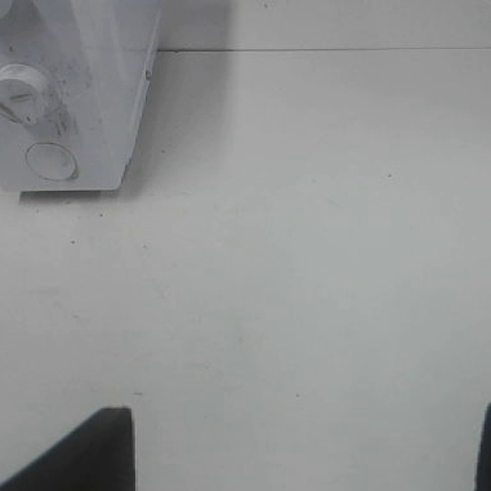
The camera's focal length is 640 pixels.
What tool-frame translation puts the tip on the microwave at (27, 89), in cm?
17.7 centimeters to the left; 3.9 centimeters up; 35.0 centimeters forward.
